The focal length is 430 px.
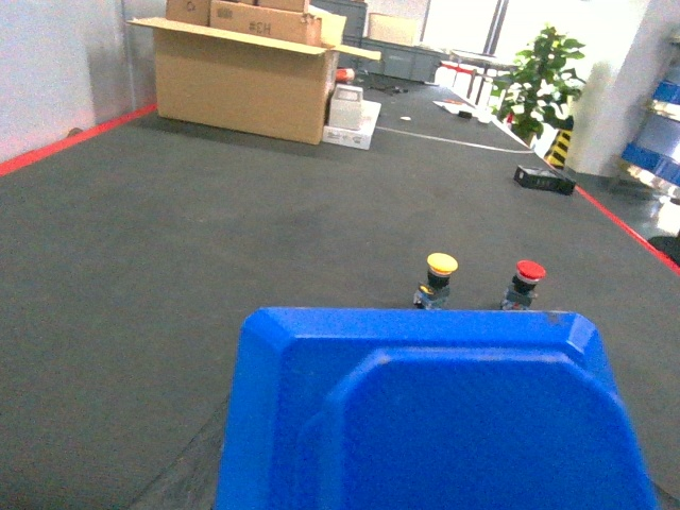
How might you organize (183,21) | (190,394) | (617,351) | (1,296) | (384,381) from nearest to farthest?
(384,381) → (190,394) → (1,296) → (617,351) → (183,21)

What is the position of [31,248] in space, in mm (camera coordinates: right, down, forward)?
(-441, -23, 592)

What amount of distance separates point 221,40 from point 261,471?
1.232 m

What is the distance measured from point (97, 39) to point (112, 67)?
85 millimetres

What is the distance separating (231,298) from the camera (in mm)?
565

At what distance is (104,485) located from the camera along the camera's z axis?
34.0 centimetres

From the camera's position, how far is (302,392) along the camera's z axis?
0.243ft

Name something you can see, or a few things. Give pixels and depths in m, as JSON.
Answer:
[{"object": "large blue bin", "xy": [436, 415], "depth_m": 0.062}]

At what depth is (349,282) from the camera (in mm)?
638

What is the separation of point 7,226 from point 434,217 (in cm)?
74.0

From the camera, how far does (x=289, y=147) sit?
117.7 cm

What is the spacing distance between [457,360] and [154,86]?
1.561 m

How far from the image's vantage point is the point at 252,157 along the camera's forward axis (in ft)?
3.445

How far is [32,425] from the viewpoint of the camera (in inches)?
14.59

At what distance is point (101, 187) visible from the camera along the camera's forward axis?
2.587ft

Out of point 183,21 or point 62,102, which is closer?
point 62,102

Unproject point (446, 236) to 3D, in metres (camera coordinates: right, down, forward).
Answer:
(0.189, -0.056, 0.836)

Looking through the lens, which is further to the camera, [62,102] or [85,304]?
[62,102]
